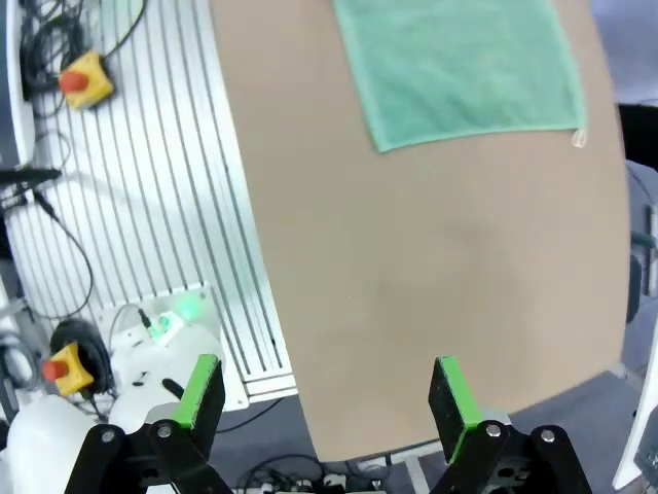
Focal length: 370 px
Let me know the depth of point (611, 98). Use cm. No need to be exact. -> 45 cm
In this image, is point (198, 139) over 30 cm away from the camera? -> Yes
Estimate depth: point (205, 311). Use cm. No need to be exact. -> 60 cm
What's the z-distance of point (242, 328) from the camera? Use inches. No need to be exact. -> 24 in
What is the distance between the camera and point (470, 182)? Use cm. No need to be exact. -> 46 cm
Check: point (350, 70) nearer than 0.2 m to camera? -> No
